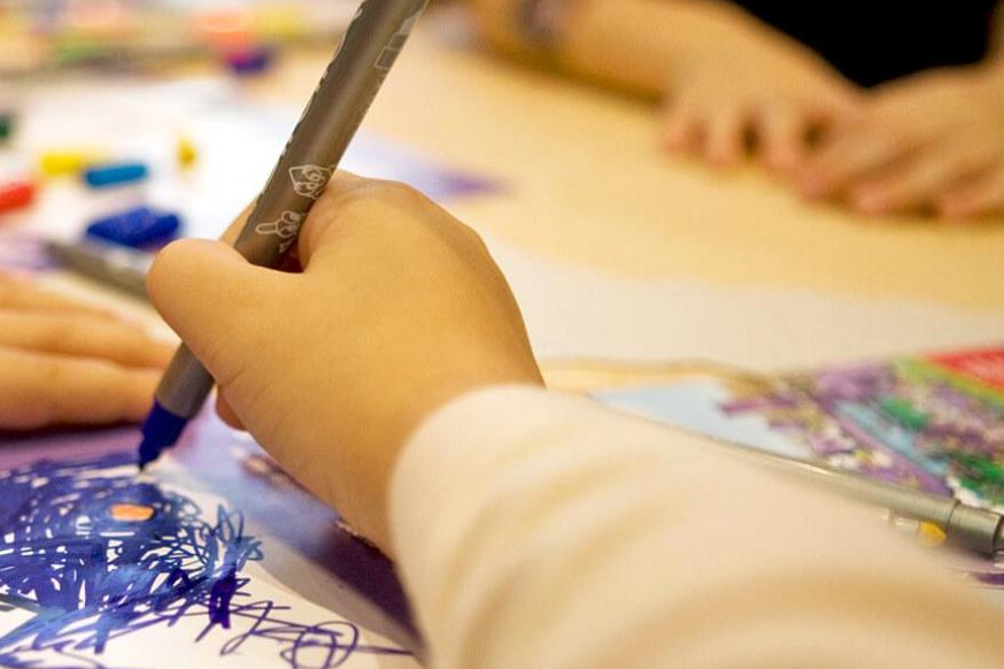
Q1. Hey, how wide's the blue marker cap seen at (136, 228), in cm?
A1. 1.1 centimetres

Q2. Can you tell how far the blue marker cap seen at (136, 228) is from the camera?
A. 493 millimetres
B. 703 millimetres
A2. A.

